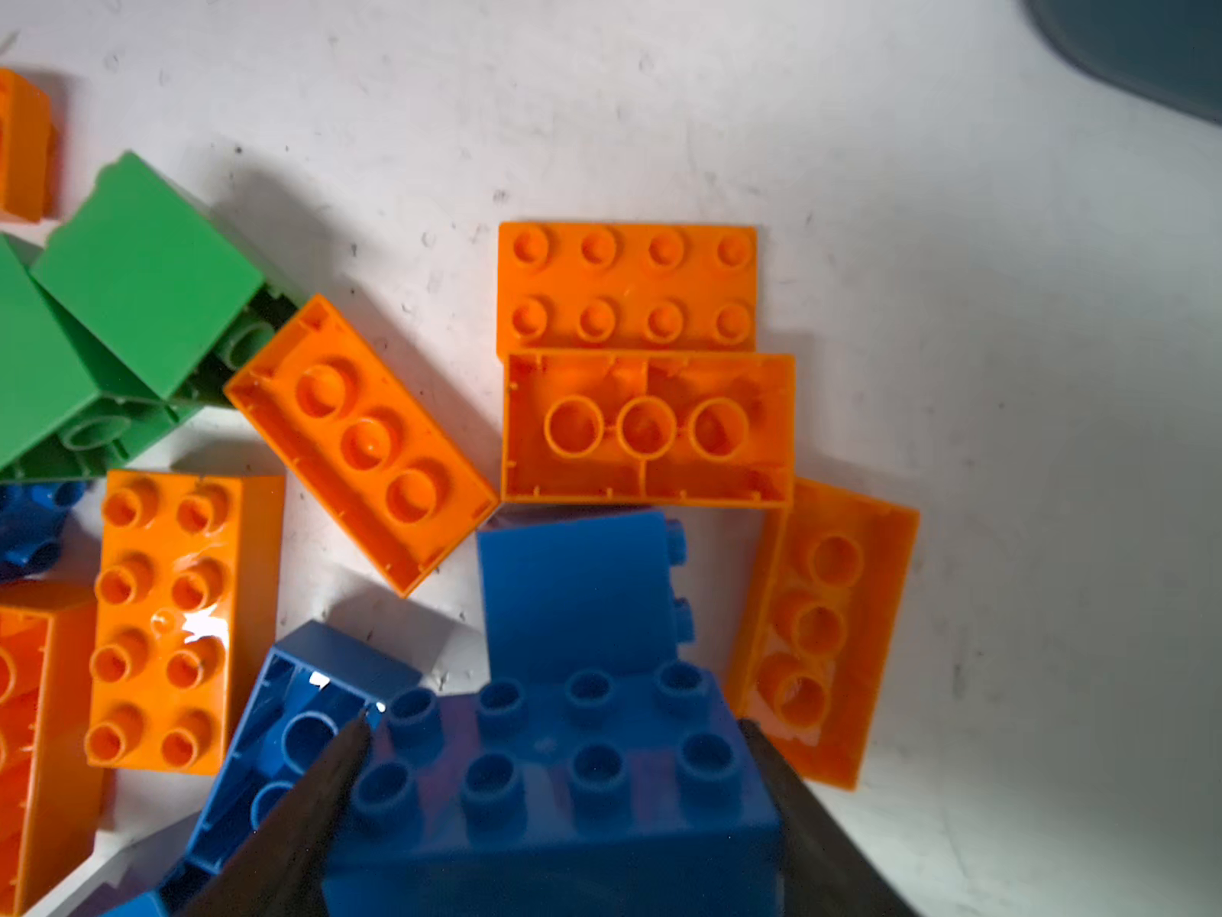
Input: Imagine looking back at the camera from the far side of the scene. Would the orange brick @ (336, 415) be on your left or right compared to the long blue lego @ (580, 603)?
a. right
b. left
Output: a.
Input: To crop the long blue lego @ (580, 603) out of this picture while leaving the orange brick @ (336, 415) in, which edge, left or right, should the crop come from?
a. right
b. left
Output: a.
Input: If the gripper ignored the item closer to the image's top edge, which of the long blue lego @ (580, 603) or the orange brick @ (336, 415) would it pick?
a. the orange brick
b. the long blue lego
Output: b.
